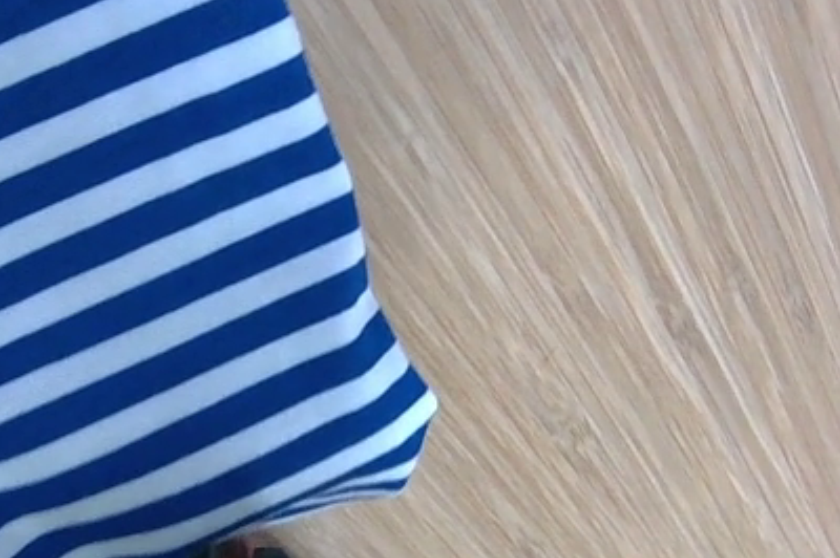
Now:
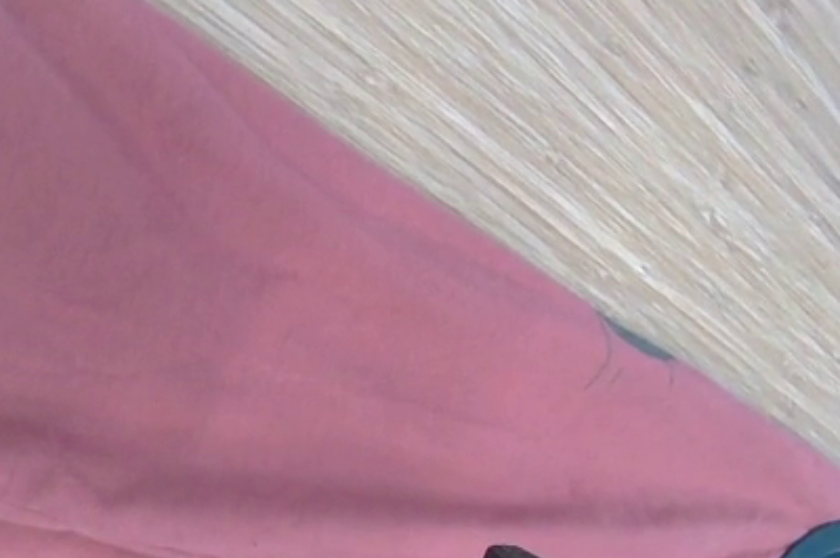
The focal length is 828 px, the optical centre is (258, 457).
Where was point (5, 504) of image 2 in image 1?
out of view
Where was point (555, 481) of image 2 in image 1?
out of view
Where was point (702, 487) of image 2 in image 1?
out of view
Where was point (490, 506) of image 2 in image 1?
out of view
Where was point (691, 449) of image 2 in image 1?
out of view
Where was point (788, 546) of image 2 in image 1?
out of view
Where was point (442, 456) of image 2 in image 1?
out of view
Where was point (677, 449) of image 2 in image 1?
out of view
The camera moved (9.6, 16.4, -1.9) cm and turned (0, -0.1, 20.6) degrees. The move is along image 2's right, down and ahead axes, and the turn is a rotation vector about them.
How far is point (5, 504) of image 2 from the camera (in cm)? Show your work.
Same point in image 1: out of view, so can't triangulate
Estimated depth ≈ 24.2 cm
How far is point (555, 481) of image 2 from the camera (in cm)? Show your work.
Same point in image 1: out of view, so can't triangulate
Estimated depth ≈ 33.5 cm
